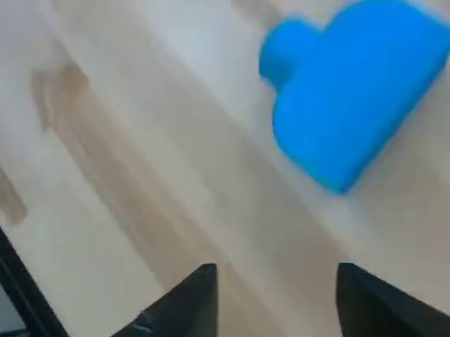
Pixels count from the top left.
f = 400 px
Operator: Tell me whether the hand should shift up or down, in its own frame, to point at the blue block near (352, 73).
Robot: It's up in the gripper's frame.
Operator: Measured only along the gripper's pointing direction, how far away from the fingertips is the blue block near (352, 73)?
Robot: Something like 4.4 cm.
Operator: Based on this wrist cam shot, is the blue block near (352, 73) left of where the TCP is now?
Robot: no
